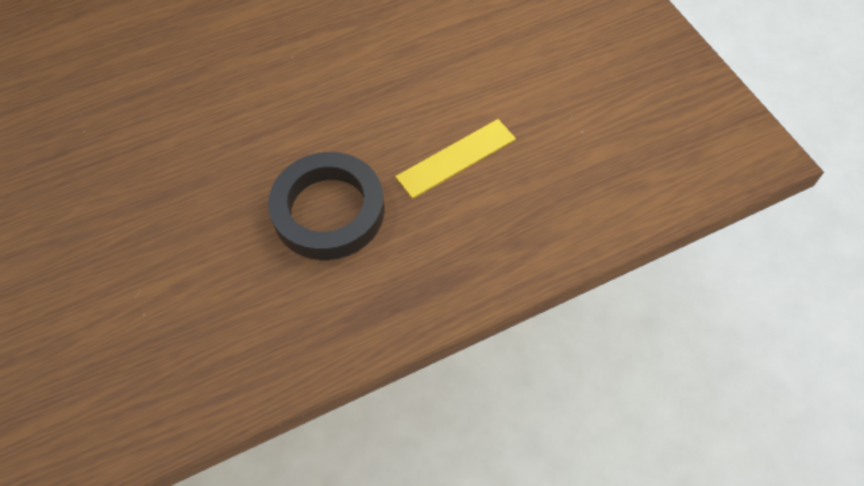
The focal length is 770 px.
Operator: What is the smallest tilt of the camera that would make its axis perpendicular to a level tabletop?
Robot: 29 deg
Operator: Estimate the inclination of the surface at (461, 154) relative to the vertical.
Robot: 90 deg
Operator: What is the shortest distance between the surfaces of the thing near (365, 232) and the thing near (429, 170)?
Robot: 2cm
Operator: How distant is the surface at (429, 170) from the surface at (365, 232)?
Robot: 11cm
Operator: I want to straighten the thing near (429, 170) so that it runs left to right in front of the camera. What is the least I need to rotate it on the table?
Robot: 34 deg
